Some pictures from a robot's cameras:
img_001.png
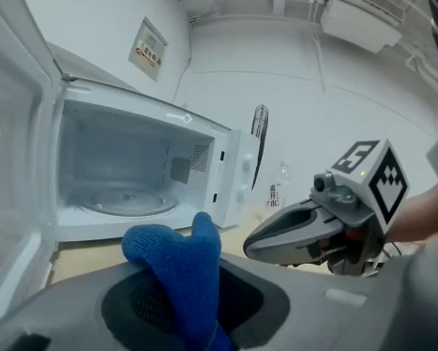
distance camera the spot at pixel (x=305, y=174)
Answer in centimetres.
roughly 156.2 centimetres

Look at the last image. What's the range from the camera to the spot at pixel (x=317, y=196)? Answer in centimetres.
roughly 16.9 centimetres

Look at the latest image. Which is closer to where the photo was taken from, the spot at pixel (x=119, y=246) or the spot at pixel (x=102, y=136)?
the spot at pixel (x=119, y=246)

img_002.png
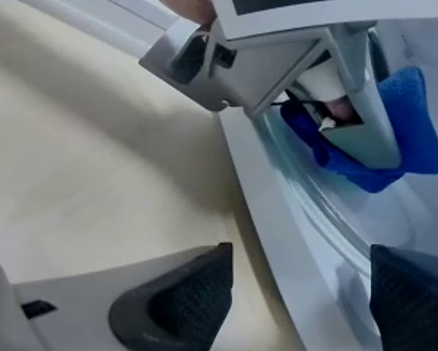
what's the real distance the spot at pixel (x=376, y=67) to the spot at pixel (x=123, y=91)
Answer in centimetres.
roughly 19.8 centimetres

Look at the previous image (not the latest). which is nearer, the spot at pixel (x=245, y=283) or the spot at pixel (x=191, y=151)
the spot at pixel (x=245, y=283)

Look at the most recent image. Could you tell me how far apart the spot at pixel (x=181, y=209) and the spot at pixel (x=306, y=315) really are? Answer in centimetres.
roughly 9.2 centimetres

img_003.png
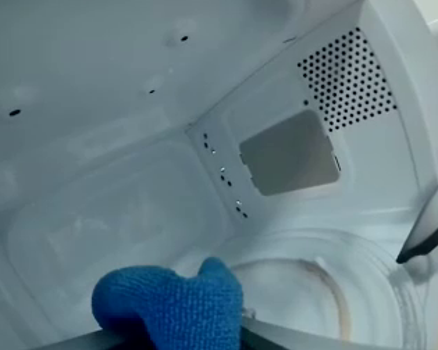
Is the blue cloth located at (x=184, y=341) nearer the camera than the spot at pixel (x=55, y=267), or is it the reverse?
the blue cloth located at (x=184, y=341)

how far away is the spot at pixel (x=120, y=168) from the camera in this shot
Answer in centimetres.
roughly 24.6 centimetres

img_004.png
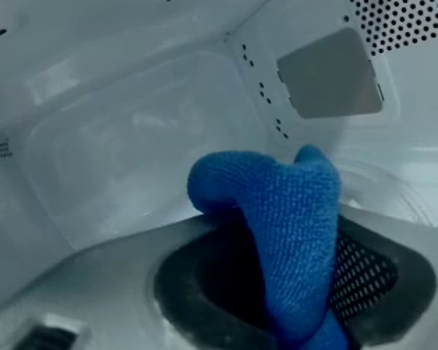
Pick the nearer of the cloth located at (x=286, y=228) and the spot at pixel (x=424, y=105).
the cloth located at (x=286, y=228)

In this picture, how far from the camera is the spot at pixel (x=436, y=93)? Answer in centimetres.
roughly 7.5 centimetres

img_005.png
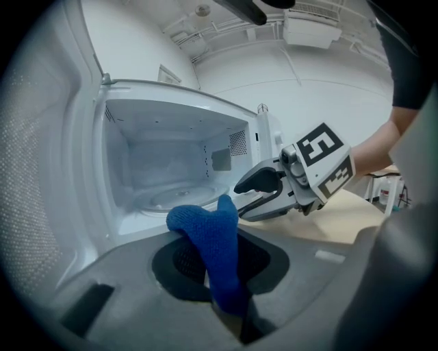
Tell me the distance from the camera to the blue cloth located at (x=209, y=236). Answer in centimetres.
roughly 6.4 centimetres

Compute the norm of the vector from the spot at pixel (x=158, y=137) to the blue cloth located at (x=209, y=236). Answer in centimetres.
roughly 35.7 centimetres

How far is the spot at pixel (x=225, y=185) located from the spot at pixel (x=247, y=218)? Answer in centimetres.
roughly 17.6 centimetres

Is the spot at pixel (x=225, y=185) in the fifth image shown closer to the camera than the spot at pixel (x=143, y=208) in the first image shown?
no

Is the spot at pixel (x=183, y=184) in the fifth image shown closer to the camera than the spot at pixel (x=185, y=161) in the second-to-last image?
no

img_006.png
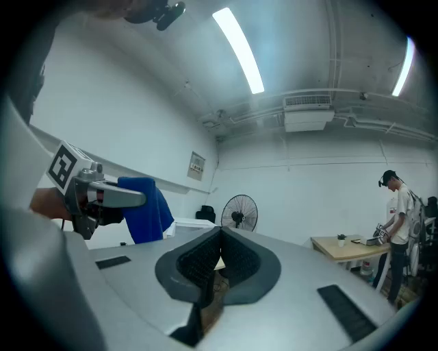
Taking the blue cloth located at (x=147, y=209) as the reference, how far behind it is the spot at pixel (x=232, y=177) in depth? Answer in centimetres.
roughly 241.5 centimetres

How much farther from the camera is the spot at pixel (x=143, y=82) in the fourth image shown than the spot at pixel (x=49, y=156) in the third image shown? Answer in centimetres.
7.8 centimetres

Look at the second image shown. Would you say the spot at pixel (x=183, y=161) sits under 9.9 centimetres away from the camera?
no

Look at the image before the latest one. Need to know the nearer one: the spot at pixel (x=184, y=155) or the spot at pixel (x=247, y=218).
the spot at pixel (x=247, y=218)

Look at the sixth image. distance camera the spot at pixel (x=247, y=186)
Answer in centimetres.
roughly 231.1 centimetres

